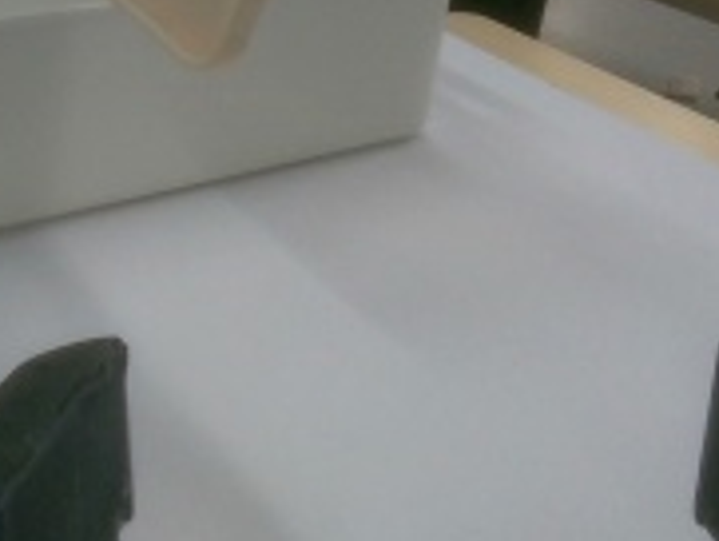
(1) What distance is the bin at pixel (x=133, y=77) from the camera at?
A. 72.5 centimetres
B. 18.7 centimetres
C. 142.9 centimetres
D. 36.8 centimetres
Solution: D.
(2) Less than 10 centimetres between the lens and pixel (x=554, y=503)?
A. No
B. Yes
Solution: A.
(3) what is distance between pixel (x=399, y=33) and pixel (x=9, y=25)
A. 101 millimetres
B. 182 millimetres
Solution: B.
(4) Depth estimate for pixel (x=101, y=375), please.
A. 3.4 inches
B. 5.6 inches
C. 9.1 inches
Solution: A.
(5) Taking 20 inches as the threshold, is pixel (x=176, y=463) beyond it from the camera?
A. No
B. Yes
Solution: A.
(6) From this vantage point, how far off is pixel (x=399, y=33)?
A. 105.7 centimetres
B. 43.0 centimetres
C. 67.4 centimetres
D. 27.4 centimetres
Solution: B.
